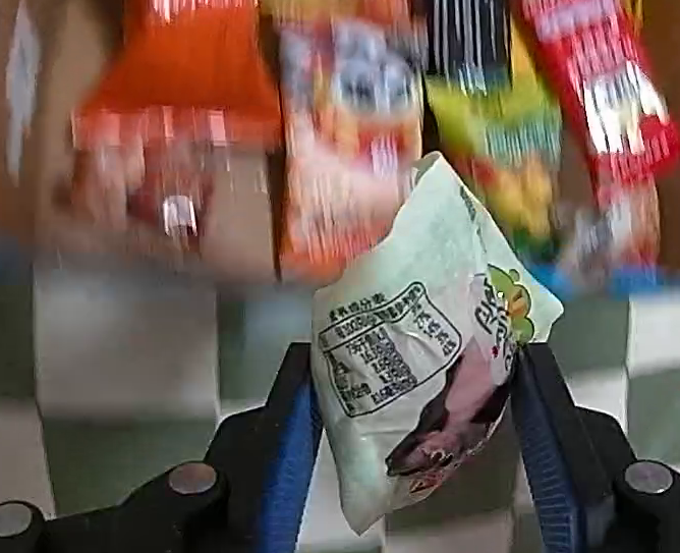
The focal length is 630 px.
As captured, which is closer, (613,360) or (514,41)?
(514,41)

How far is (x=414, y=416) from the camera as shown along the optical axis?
107 millimetres

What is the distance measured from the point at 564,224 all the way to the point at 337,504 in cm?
17.7

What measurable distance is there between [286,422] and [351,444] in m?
0.015

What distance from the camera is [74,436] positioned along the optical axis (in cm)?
24.9

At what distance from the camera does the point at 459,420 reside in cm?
10.9

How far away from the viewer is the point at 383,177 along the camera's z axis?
0.262 meters

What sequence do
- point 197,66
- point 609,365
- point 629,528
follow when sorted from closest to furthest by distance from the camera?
point 629,528 → point 197,66 → point 609,365

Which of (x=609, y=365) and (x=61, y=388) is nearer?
(x=61, y=388)

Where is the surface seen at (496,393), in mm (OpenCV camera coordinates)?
(28, 22, 112)

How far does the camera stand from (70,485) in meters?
0.250

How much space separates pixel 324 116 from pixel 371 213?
45 mm

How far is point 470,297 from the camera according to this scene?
4.38 inches

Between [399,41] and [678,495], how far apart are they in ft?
0.772

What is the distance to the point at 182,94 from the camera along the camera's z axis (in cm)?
23.3

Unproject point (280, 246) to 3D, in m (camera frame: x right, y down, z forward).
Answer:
(-0.025, -0.012, 0.261)

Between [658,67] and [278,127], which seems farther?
[658,67]

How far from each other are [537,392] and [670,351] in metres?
0.309

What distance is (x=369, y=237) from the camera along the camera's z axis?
0.873 ft

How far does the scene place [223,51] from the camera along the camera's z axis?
226mm

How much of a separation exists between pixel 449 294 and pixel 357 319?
0.017 m

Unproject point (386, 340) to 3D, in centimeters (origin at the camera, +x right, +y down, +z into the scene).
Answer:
(0.8, 1.1, 11.0)

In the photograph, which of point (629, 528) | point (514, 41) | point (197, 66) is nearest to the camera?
point (629, 528)
